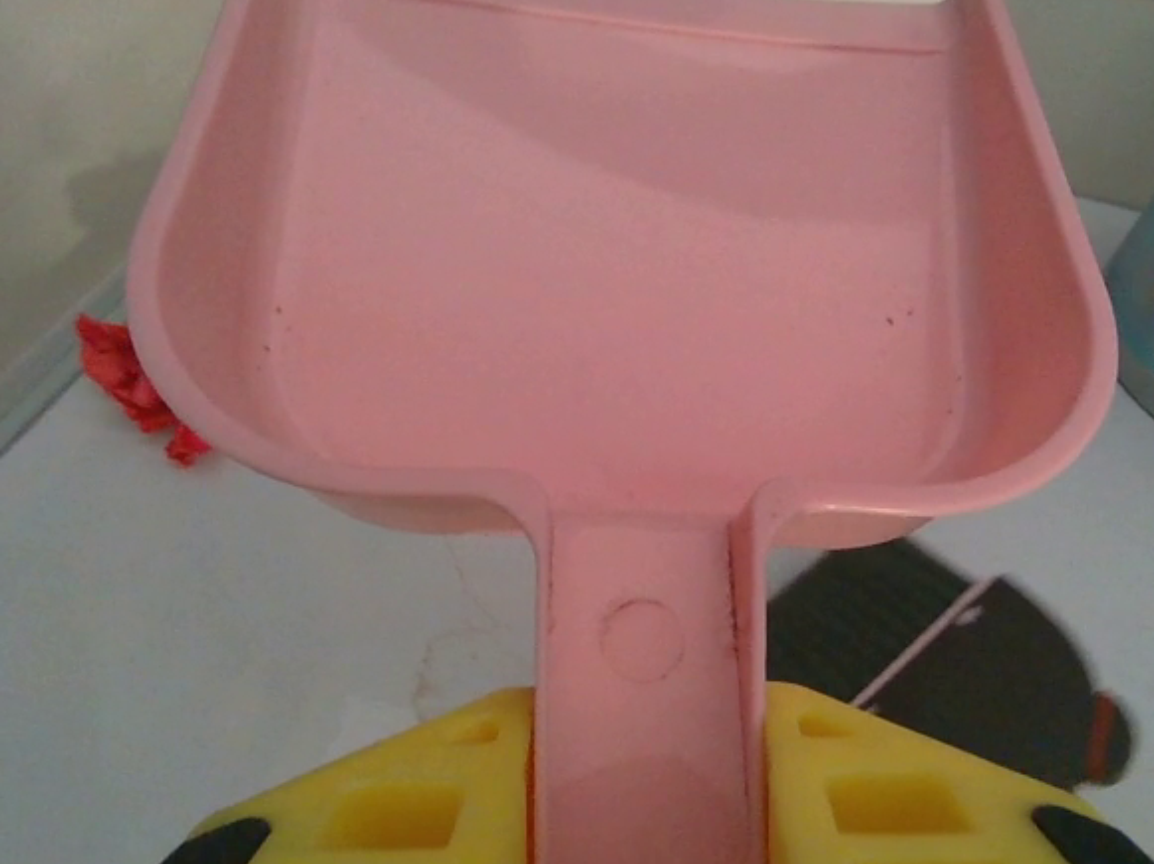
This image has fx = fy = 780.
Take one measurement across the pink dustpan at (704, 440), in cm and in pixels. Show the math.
Real size ≈ 10.9 cm
Edges: (211, 440), (1085, 440)
Size in the image = 1085 − 211 = 874 px
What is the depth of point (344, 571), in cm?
30.7
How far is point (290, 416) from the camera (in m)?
0.126
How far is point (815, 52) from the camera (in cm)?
16.0
